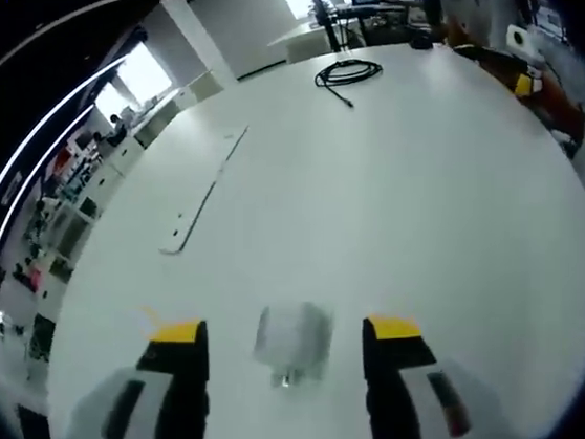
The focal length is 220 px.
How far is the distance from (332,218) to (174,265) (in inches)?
8.27

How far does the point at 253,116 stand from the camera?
44.3 cm

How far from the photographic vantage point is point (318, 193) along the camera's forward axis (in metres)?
0.24

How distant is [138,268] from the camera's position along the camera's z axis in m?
0.29

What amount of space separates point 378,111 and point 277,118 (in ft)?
0.62

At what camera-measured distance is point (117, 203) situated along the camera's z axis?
1.728 feet

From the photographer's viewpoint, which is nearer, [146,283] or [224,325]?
[224,325]

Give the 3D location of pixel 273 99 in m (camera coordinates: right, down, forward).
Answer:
(-0.043, -0.288, 0.470)

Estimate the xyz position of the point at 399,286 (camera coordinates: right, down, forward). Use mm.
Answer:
(84, 51, 151)

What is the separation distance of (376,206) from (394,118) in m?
0.16

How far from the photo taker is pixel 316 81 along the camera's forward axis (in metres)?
0.43

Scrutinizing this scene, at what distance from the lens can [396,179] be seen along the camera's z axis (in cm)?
20.9

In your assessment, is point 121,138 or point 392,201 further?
point 121,138

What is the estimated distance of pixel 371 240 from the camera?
0.18 meters

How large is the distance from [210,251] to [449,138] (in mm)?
328

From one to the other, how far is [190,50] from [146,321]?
459.5 centimetres

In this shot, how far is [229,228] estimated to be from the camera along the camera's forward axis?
10.19 inches

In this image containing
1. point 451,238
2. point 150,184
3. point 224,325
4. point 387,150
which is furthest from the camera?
point 150,184

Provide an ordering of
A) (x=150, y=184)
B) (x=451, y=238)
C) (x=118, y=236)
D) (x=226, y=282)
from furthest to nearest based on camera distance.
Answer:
(x=150, y=184) > (x=118, y=236) > (x=226, y=282) > (x=451, y=238)

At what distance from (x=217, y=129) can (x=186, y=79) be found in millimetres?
4422

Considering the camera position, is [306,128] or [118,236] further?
[118,236]

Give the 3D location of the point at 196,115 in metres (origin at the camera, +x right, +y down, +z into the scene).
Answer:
(-0.342, -0.377, 0.682)

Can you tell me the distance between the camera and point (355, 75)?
1.299 ft
